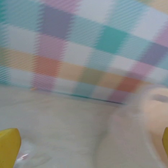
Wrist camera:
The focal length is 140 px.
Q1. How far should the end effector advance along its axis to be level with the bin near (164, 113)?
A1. 29.0 cm

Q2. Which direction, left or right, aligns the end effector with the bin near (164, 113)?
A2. right

